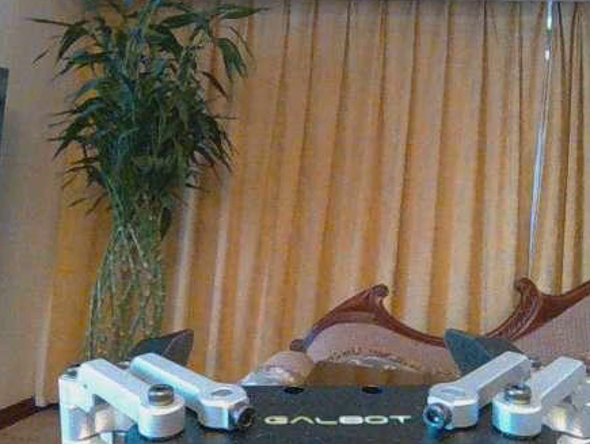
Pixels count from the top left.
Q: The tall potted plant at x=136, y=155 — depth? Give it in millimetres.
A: 2121 mm.
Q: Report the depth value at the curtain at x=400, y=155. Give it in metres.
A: 2.704 m.
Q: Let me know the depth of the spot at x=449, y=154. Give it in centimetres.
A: 267.5 cm.
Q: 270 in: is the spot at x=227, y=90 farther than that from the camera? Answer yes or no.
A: No.
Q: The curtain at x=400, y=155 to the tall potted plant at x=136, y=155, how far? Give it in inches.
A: 51.4 in.
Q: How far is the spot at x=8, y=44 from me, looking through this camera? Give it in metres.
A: 2.504 m.
